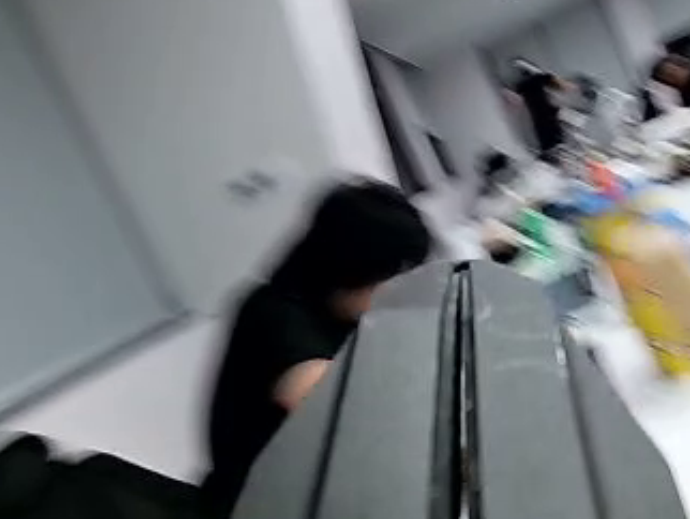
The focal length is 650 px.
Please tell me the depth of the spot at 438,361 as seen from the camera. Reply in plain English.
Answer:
It's 2.8 inches away.
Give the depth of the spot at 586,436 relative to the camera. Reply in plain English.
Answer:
2.4 inches or so.
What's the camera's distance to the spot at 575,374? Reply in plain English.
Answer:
I'd say 2.7 inches.
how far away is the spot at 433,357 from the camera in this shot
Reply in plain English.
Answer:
Roughly 2.9 inches.
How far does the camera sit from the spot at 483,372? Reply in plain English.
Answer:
It's roughly 2.7 inches from the lens.
